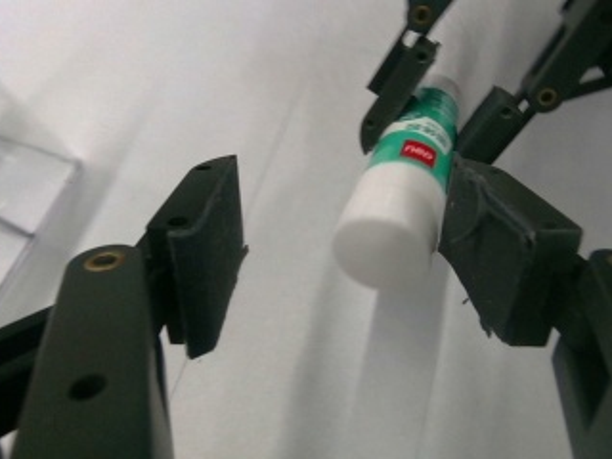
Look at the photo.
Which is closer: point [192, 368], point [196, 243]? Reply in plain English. point [196, 243]
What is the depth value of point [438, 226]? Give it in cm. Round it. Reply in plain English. Maybe 10 cm.
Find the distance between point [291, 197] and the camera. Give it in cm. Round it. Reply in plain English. Point [291, 197] sits about 19 cm away.
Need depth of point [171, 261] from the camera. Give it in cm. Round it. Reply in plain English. Depth: 8 cm.
